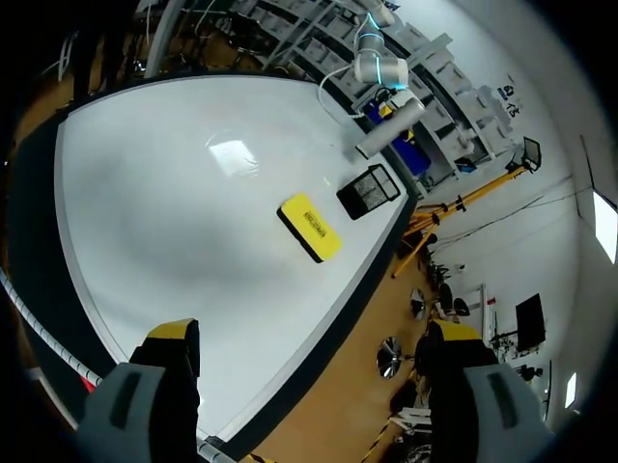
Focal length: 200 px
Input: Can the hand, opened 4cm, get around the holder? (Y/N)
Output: N.
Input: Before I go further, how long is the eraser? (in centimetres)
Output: 11.2cm.
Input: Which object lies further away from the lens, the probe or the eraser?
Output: The probe.
